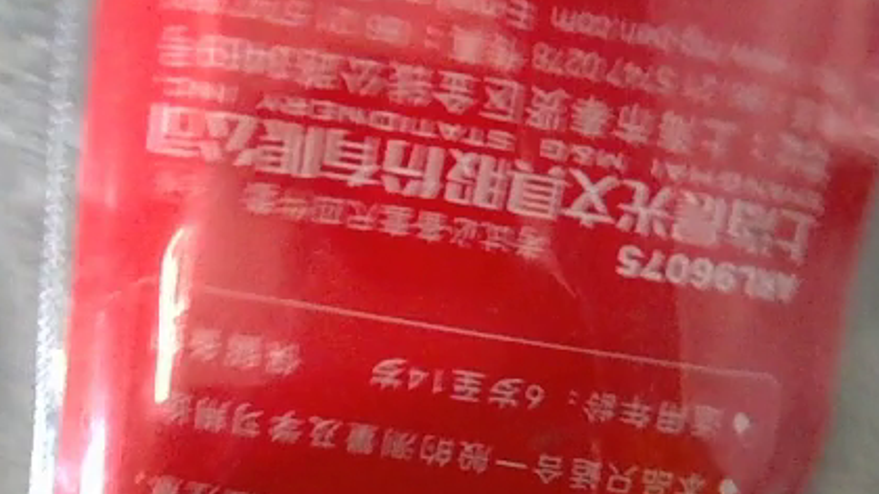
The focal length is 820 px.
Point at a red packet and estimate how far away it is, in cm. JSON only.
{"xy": [499, 266], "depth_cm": 7.6}
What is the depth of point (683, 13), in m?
0.07
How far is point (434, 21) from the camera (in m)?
0.07
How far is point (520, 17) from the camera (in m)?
0.07
